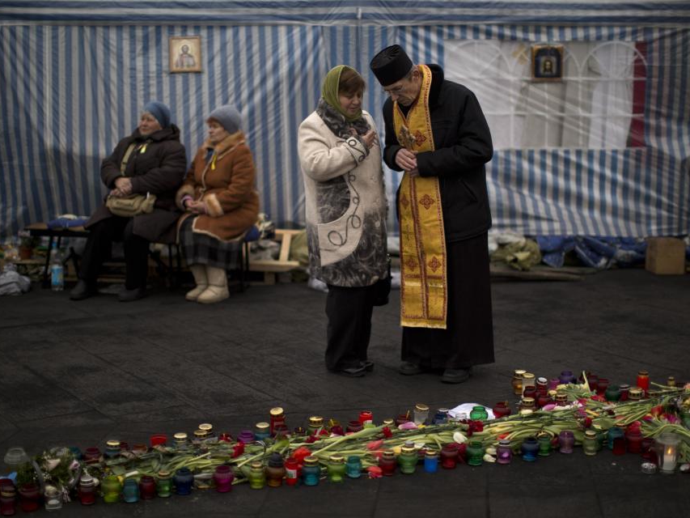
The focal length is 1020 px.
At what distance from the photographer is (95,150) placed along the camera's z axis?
30.5 feet

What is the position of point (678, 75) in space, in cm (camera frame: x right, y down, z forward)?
(304, -167, 936)

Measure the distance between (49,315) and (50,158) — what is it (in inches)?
91.1

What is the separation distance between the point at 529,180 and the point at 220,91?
292 centimetres

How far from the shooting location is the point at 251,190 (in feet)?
26.3

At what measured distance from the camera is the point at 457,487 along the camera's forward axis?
4006 mm

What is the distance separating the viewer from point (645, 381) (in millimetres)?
5179

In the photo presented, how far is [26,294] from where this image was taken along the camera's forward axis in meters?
8.31

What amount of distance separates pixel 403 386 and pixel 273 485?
1.60 meters

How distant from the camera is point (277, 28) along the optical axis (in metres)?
9.09

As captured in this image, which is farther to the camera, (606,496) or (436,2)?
(436,2)

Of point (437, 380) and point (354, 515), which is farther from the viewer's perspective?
point (437, 380)

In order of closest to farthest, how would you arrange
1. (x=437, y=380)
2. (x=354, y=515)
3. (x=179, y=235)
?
(x=354, y=515) < (x=437, y=380) < (x=179, y=235)

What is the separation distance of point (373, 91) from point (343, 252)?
3890mm

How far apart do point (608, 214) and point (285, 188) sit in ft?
9.76

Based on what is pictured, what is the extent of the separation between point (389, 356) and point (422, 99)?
165cm

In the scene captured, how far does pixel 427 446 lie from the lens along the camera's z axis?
4283 millimetres

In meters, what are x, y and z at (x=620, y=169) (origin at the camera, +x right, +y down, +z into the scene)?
(2.54, -0.82, 9.43)

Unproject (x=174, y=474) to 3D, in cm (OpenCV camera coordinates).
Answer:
(-66, 83, 396)

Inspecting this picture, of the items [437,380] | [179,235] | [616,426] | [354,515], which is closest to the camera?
[354,515]

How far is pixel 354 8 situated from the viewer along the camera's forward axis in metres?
8.94

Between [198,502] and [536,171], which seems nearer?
[198,502]

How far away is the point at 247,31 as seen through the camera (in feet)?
29.9
